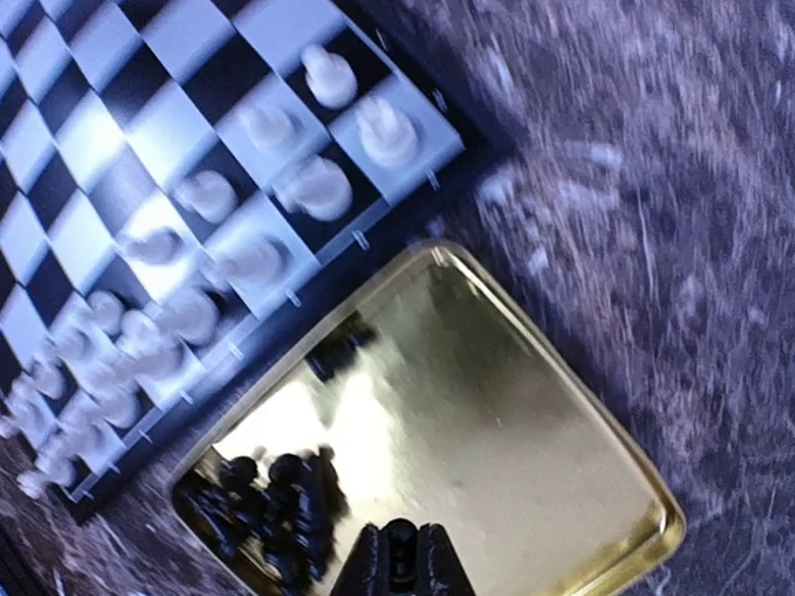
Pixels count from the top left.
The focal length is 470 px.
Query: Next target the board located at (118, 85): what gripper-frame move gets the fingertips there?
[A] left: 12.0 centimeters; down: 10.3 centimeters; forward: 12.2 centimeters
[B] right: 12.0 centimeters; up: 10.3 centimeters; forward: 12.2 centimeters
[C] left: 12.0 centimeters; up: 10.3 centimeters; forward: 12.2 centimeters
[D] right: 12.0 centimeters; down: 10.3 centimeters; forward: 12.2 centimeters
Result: C
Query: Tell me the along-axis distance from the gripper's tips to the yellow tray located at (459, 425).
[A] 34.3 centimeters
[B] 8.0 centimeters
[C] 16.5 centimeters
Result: B
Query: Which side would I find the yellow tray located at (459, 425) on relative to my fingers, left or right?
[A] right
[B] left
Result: A
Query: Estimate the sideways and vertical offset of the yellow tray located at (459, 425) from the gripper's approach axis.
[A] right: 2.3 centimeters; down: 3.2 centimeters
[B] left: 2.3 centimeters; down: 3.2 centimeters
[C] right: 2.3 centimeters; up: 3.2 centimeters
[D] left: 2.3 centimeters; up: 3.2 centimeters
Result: A
